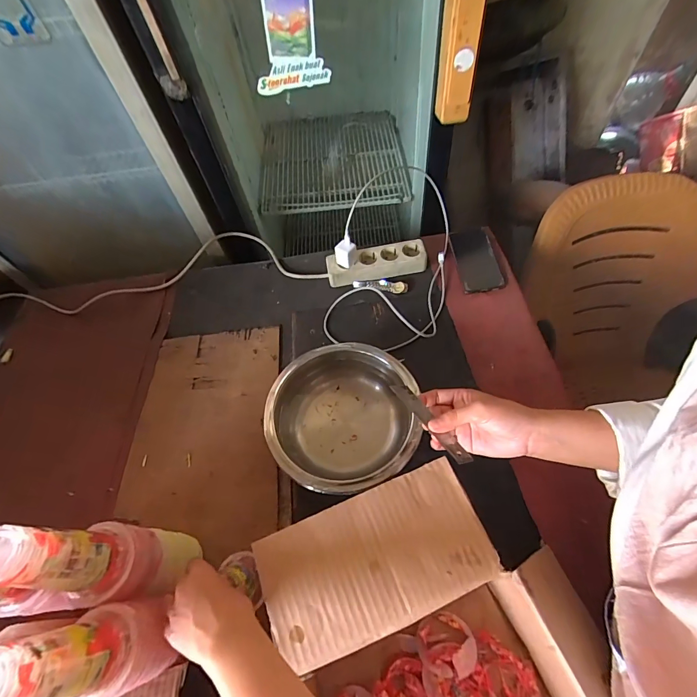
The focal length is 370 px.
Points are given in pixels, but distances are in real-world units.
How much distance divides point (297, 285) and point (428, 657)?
2.050 feet

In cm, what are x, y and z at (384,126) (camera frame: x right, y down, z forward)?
(11.0, -67.6, 112.8)

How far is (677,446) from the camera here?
19.8cm

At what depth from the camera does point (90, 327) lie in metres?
0.781

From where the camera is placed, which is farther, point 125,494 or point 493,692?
point 125,494

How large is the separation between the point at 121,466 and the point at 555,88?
1661mm

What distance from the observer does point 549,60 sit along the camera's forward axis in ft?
3.791

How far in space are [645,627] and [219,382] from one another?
61.5 centimetres

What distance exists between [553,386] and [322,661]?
52.4cm

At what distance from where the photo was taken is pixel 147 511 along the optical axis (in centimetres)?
54.2

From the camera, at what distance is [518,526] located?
0.564m

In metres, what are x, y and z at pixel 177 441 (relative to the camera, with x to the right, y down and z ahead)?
(-0.273, 0.149, 0.595)

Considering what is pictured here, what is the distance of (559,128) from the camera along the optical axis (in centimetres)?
116.5

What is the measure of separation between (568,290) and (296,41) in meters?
0.836

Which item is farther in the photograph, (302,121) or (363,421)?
(302,121)

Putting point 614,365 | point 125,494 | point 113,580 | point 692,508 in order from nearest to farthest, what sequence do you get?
1. point 692,508
2. point 113,580
3. point 125,494
4. point 614,365

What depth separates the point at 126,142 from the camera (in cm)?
68.5

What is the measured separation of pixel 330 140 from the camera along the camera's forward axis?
1013mm

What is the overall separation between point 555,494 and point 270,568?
1.173ft

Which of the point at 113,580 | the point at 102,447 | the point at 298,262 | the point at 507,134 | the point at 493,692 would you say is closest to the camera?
the point at 113,580

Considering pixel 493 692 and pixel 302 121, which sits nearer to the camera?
pixel 493 692

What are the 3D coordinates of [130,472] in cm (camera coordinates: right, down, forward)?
(-33.3, 19.0, 56.7)

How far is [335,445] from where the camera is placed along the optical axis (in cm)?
57.3
